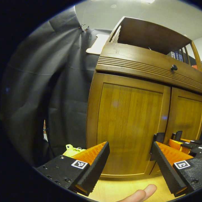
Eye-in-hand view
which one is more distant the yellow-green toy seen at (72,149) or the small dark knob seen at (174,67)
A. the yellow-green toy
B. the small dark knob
A
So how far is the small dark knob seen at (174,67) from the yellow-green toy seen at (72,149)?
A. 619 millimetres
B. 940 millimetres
A
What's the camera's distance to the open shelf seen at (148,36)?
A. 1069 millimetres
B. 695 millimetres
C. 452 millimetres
C
